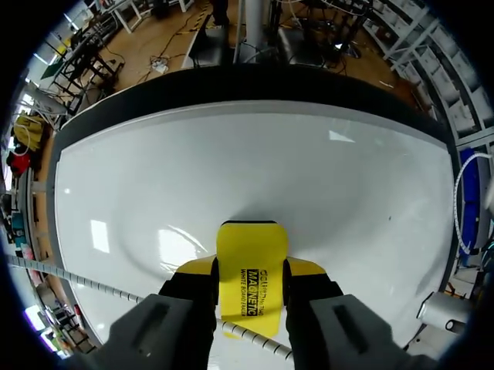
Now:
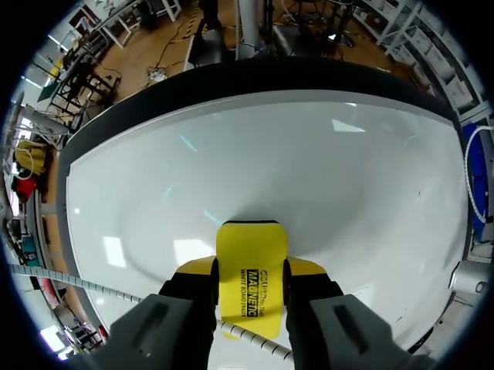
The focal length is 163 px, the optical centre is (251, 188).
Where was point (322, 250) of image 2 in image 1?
hidden
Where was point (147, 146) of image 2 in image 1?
[121, 146]
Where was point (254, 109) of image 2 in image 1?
[212, 119]
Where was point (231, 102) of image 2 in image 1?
[194, 111]
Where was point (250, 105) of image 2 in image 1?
[209, 115]
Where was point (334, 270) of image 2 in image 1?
hidden
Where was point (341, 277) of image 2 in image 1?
hidden
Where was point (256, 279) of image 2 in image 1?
moved
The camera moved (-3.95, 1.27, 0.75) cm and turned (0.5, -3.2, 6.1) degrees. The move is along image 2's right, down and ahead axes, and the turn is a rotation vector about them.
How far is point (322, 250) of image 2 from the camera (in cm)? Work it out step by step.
Same point in image 1: hidden, so can't triangulate
Estimated depth ≈ 12.7 cm
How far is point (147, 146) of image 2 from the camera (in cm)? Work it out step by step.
Same point in image 1: (121, 146)
Lens distortion: too large to triangulate
Estimated depth ≈ 14.6 cm
